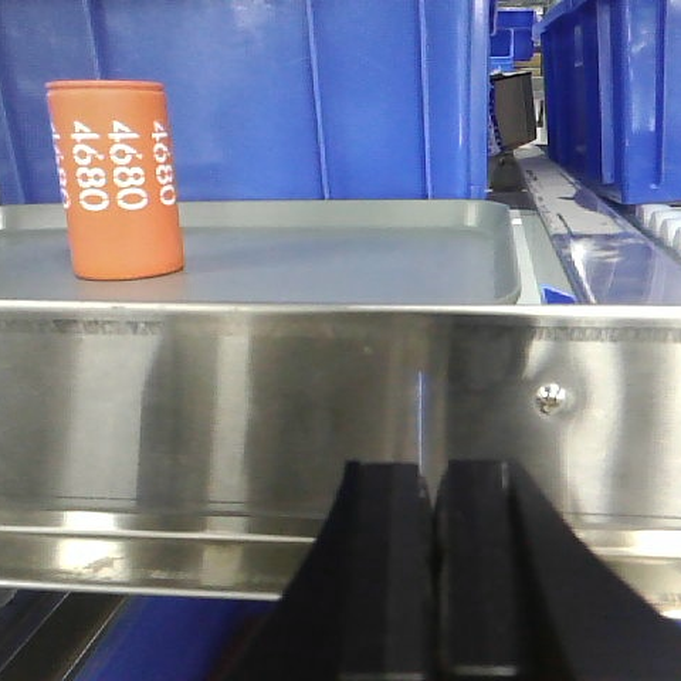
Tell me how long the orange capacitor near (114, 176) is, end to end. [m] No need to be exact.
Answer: ~0.08m
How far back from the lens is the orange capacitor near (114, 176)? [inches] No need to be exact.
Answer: ~11in
